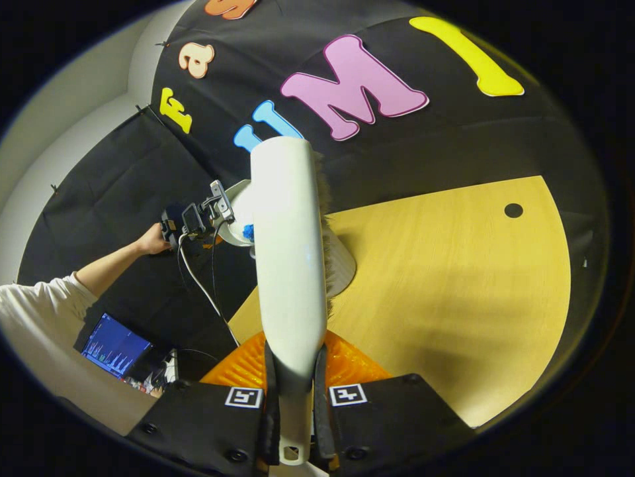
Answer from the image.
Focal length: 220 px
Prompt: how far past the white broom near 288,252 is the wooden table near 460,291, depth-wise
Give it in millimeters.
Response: The depth offset of the wooden table near 460,291 relative to the white broom near 288,252 is 250 mm.

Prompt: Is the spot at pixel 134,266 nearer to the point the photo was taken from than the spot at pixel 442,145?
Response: nope

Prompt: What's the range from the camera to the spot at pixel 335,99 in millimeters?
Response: The camera sees the spot at pixel 335,99 at a depth of 482 mm.

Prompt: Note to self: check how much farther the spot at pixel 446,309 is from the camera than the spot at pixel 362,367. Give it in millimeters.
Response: How much farther the spot at pixel 446,309 is than the spot at pixel 362,367 from the camera: 256 mm.

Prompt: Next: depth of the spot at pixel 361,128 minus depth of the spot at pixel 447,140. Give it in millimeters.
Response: Depth-wise, the spot at pixel 361,128 exceeds the spot at pixel 447,140 by 98 mm.

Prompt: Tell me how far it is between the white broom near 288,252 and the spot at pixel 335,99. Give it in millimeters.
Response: Measured point to point, the white broom near 288,252 and the spot at pixel 335,99 are 602 mm apart.

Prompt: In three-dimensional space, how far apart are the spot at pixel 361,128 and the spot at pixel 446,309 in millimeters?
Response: The straight-line distance between the spot at pixel 361,128 and the spot at pixel 446,309 is 569 mm.

